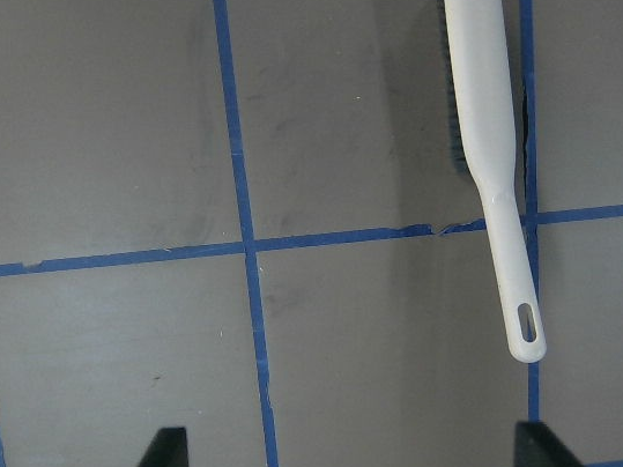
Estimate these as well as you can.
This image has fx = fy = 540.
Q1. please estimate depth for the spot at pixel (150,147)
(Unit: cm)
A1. 42.8 cm.

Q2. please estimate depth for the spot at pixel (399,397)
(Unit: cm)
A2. 47.2 cm.

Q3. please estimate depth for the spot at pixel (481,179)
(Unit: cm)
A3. 38.5 cm.

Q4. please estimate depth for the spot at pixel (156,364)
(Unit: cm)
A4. 46.2 cm.

